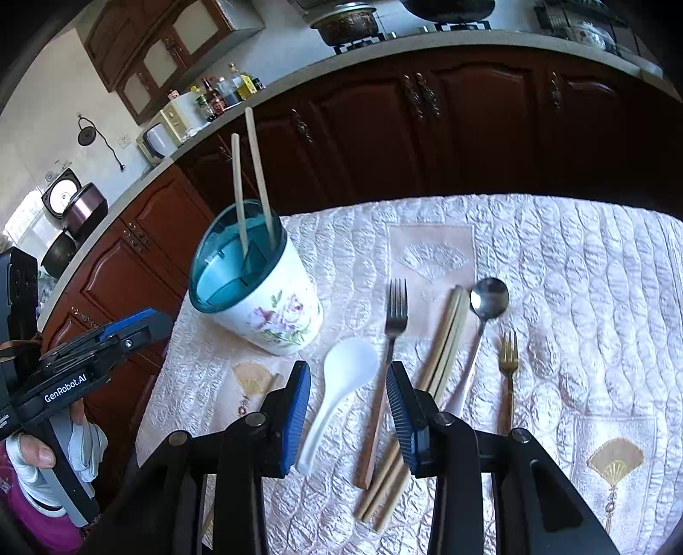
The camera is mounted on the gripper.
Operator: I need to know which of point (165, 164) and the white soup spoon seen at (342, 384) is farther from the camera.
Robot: Point (165, 164)
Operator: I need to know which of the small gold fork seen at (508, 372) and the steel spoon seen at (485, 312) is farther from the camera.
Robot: The steel spoon
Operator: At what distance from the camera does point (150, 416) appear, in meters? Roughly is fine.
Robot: About 0.31m
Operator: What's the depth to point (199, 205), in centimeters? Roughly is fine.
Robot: About 120cm
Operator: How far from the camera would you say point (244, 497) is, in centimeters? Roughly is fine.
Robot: About 5cm
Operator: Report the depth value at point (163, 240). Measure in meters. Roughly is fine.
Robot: About 1.04m
